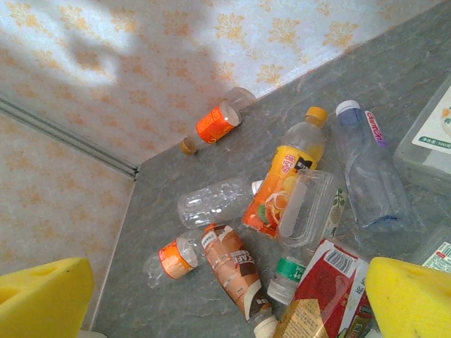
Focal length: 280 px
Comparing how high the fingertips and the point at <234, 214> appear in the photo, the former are lower.
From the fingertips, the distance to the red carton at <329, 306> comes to 21.1 centimetres.
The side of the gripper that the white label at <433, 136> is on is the right.
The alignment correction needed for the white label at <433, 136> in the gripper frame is 20.5 centimetres right and 2.1 centimetres down.
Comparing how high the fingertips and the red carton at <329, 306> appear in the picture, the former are higher.
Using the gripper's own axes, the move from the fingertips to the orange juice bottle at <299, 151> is 9.8 centimetres right, 7.4 centimetres down and 28.3 centimetres forward.
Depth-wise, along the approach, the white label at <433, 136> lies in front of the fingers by 19.1 centimetres.
